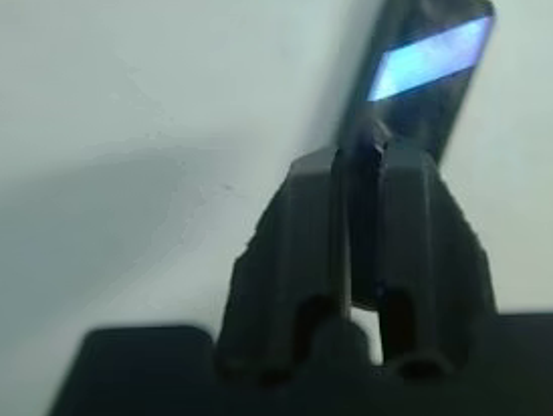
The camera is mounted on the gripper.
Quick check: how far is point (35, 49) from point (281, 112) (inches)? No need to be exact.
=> 2 inches
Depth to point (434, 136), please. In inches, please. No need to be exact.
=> 6 inches
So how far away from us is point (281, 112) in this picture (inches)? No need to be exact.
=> 6 inches
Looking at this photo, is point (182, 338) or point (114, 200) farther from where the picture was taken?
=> Point (114, 200)
